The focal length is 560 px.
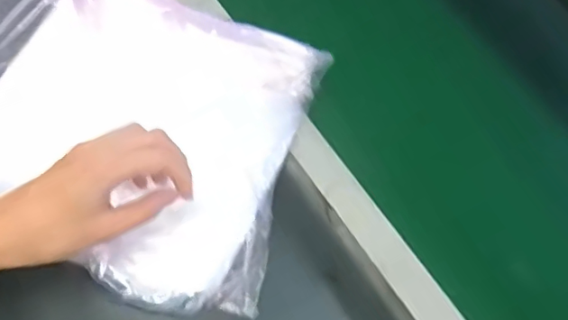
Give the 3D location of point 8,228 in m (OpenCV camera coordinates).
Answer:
(-0.173, 0.044, 0.334)

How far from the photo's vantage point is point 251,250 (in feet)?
1.427

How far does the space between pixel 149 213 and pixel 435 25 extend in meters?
0.360

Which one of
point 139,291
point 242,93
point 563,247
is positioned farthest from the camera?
point 563,247

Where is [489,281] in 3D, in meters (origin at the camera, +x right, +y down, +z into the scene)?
(0.180, 0.108, 0.539)

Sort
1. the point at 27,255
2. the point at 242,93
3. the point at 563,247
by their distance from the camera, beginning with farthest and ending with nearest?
the point at 563,247
the point at 242,93
the point at 27,255

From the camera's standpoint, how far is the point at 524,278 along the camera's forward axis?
531 millimetres

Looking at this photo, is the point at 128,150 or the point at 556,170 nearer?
the point at 128,150

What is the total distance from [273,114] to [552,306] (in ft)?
0.941

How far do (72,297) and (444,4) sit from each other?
0.455 m

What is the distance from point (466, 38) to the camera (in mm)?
571

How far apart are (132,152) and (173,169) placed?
31 mm

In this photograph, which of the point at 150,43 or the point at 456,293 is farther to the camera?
the point at 456,293

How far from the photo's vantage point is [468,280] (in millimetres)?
545

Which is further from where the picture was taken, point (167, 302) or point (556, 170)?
point (556, 170)

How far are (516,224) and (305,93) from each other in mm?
230

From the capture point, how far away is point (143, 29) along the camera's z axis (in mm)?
476

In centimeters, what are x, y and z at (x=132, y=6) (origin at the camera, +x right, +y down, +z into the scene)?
(-13.4, -13.6, 47.5)

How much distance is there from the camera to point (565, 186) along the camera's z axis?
534 millimetres

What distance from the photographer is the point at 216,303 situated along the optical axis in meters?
0.430

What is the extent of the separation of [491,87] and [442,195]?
0.113m

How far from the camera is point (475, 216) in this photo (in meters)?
0.553

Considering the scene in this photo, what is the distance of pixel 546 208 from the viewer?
1.763ft
